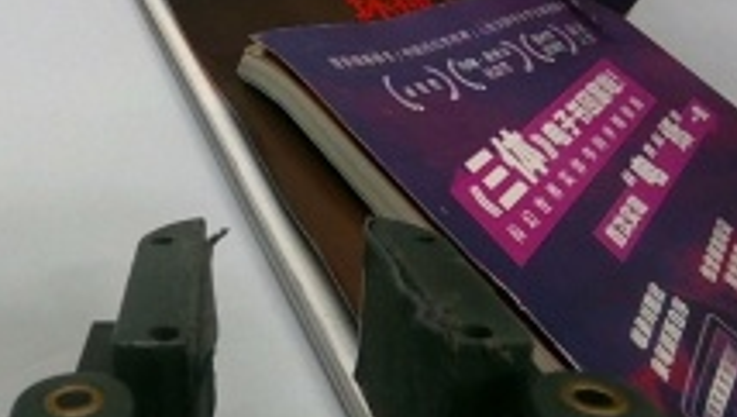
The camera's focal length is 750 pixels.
Operator: Checking: how far is the surface at (480, 232) from my camera right now in metres?
Robot: 0.179 metres
Operator: Estimate, in the real 3D scene, the distance from the surface at (528, 194) to the surface at (421, 170). Measure in metres.
Robot: 0.032 metres
Operator: camera to the surface at (456, 91) distance pls
Measure in metres.
Robot: 0.219 metres
Operator: Depth to the surface at (411, 29), please. Measure in metres.
Robot: 0.234 metres
